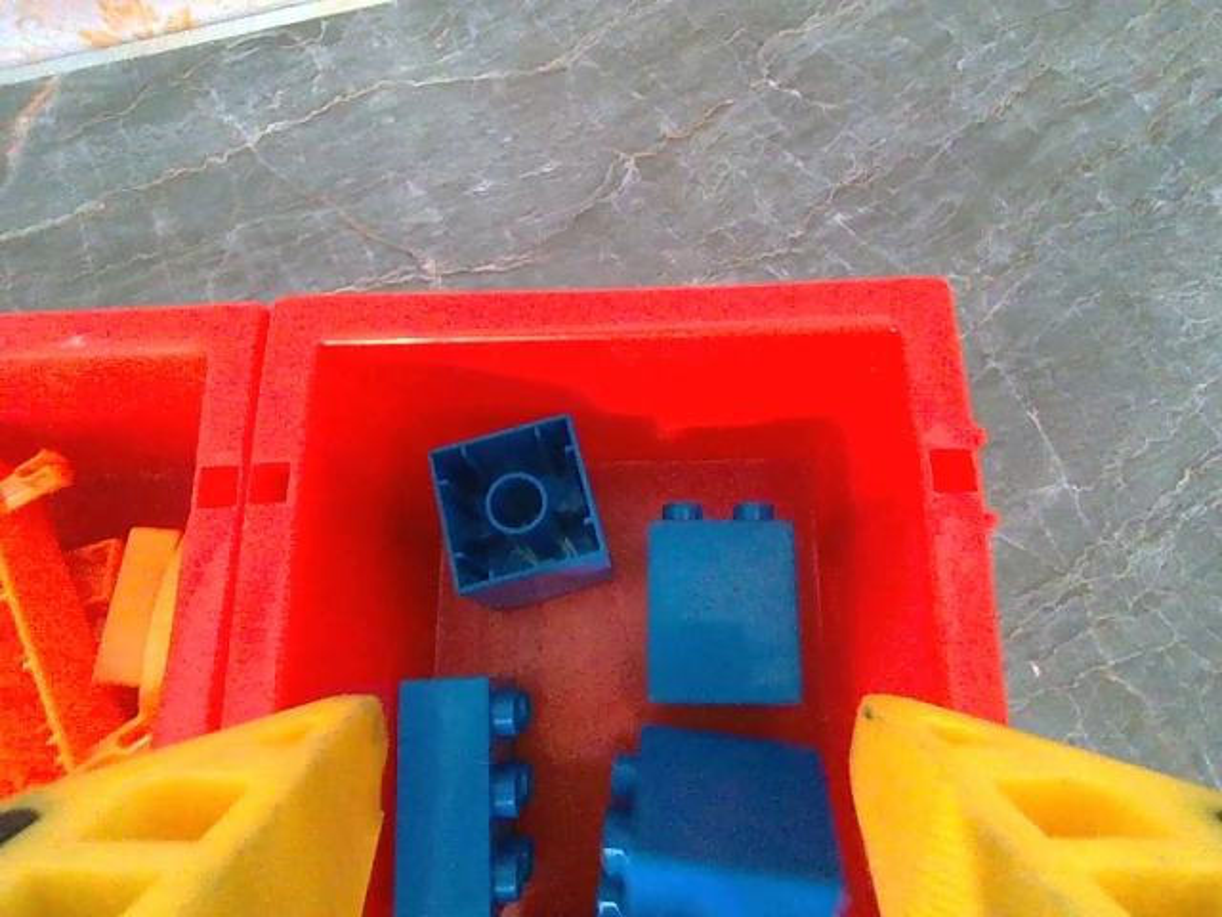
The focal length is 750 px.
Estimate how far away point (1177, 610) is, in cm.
18.5
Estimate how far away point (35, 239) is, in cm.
23.6
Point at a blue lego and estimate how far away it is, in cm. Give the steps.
Pixel: (516, 501)
Edge pixels: (443, 536), (590, 496)
Size in the image = sqrt((590 - 443)^2 + (536 - 496)^2) = 152 px
Actual size ≈ 3.2 cm
Distance = focal length * actual size / size in the image = 750 * 3.2 / 152 = 15.8 cm
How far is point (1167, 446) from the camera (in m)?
0.196
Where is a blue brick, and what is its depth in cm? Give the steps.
Pixel: (722, 581)
Edge pixels: (724, 520), (724, 702)
Size in the image = 702 - 520 = 182 px
Actual size ≈ 3.8 cm
Distance = focal length * actual size / size in the image = 750 * 3.8 / 182 = 15.7 cm
